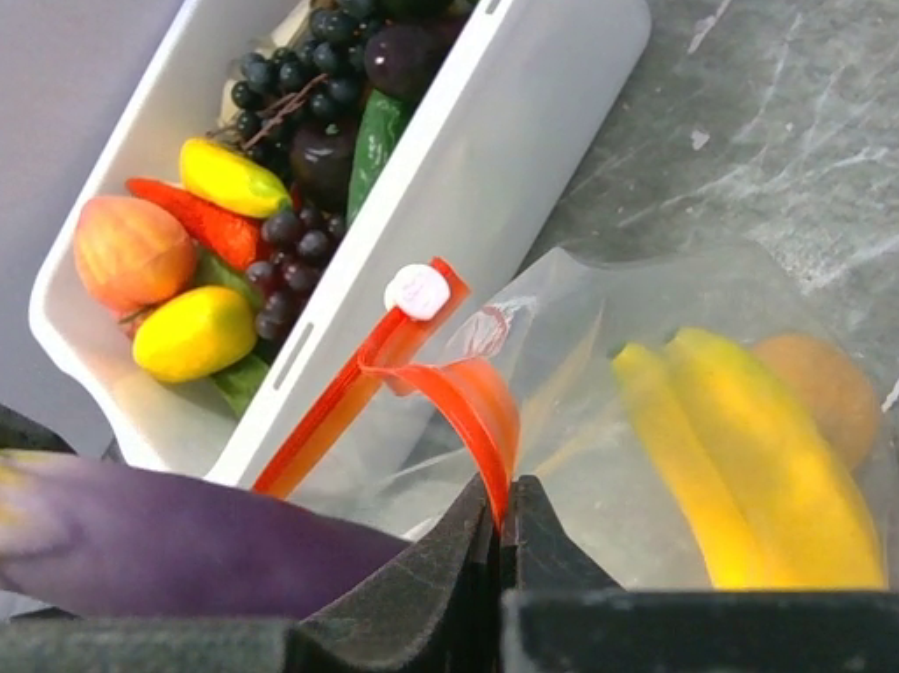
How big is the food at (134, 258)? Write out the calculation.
Physical size ≈ 7.3 cm
Opposite edges: (134, 198), (134, 311)
Size in pixels = 311 − 198 = 113 px
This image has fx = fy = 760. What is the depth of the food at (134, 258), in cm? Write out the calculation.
Depth = focal length × physical size ÷ size in pixels = 760 × 7.3 ÷ 113 = 49.1 cm
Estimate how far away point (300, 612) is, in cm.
15.8
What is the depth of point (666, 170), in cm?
46.1
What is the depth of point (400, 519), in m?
0.495
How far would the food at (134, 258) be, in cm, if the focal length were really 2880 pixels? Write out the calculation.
Depth = focal length × physical size ÷ size in pixels = 2880 × 7.3 ÷ 113 = 186.1 cm
